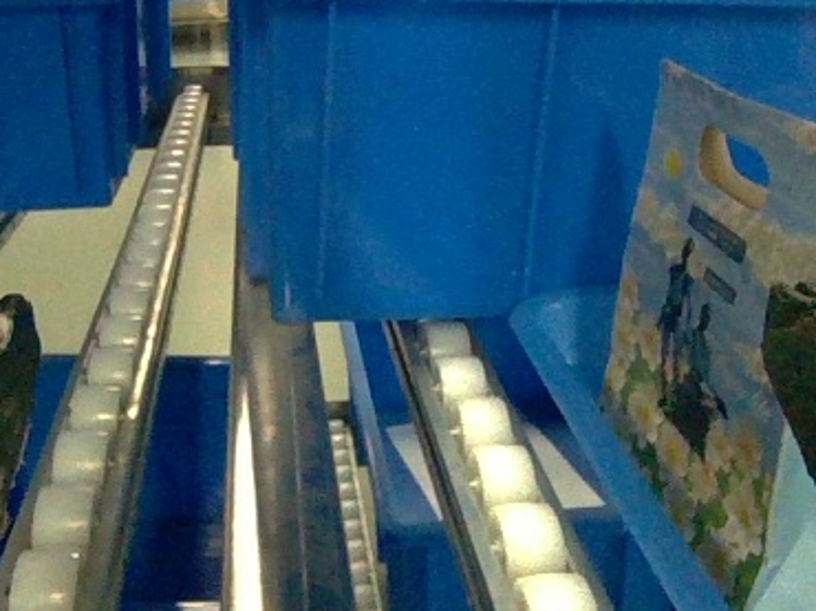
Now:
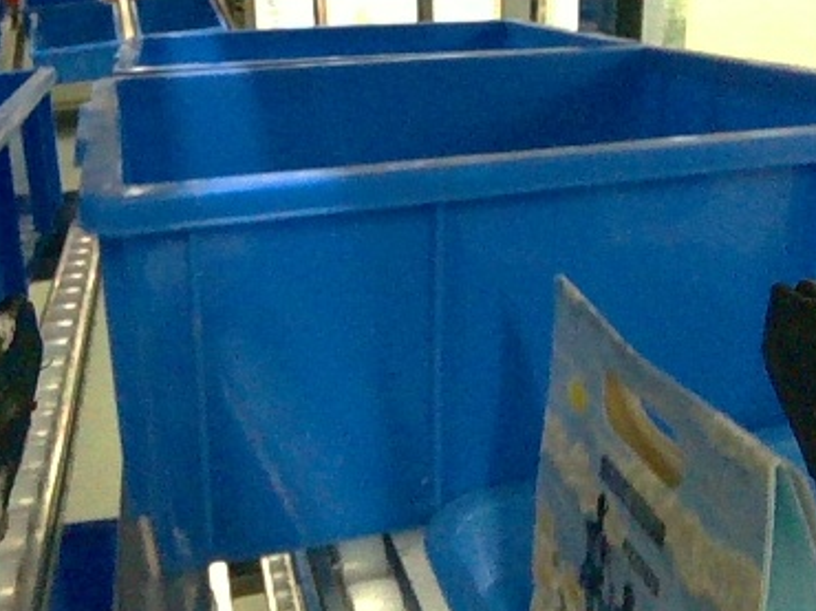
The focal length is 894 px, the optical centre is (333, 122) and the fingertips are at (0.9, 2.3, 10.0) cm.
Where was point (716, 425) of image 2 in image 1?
[806, 131]
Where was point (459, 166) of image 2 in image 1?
out of view
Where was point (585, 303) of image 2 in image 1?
[689, 73]
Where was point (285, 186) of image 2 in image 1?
out of view
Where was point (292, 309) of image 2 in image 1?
[412, 91]
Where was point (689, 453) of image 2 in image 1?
[777, 171]
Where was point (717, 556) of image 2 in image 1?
[794, 250]
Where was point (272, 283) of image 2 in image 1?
[398, 63]
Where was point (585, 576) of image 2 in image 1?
[664, 317]
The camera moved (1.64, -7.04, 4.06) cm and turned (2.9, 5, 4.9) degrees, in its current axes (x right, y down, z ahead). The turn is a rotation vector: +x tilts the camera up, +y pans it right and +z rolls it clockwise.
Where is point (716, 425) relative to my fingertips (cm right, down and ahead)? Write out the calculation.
Match in image 1: (806, 131)
Lens distortion: small
With the camera's turn undone = (806, 131) rotated by (-2.9, -5, -4.9) degrees = (712, 139)
Disparity in y = 139 − 425 = -286 px
Pixels from centre = 139 − 122 = 17 px
Depth = (focal length × move down − pixels from centre × move ahead) ÷ disparity = (894 × (-7.04) − 17 × 4.06) ÷ (-286) = (-6293.76 − 69.02) ÷ (-286) = -6362.78 ÷ (-286) = 22.2 cm
Right of the camera = (x − centre x) × depth ÷ focal length = (716 − 333) × 22.2 ÷ 894 = 9.5 cm
Down from the camera = (y − centre y) × depth ÷ focal length = (425 − 122) × 22.2 ÷ 894 = 7.5 cm
From the fingertips = (right, down, depth) − fingertips = (9.5, 7.5, 22.2) − (0.9, 2.3, 10.0) = (8.6, 5.2, 12.2) cm
Between the fingers? no
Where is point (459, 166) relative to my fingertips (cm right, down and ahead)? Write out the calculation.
Match in image 1: out of view, so can't triangulate
Depth ≈ 35.7 cm
Right of the camera = (x − centre x) × depth ÷ focal length = (459 − 333) × 35.7 ÷ 894 = 5.0 cm
Down from the camera = (y − centre y) × depth ÷ focal length = (166 − 122) × 35.7 ÷ 894 = 1.8 cm
From the fingertips = (right, down, depth) − fingertips = (5.0, 1.8, 35.7) − (0.9, 2.3, 10.0) = (4.1, -0.5, 25.7) cm
Between the fingers? no
